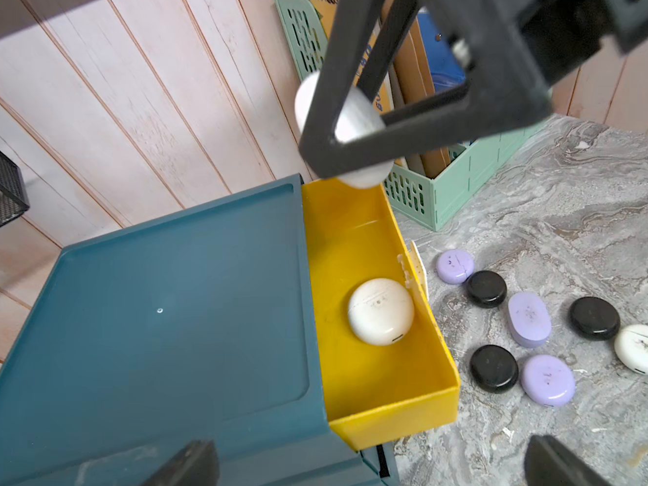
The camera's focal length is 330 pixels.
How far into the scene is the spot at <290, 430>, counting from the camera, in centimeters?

Around 15.0cm.

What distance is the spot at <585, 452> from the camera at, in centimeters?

26.1cm, roughly.

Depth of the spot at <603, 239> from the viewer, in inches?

I'd say 15.1in.

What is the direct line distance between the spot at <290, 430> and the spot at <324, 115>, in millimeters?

126mm

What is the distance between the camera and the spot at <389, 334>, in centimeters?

I'd say 19.5cm.

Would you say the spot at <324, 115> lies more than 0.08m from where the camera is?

Yes.

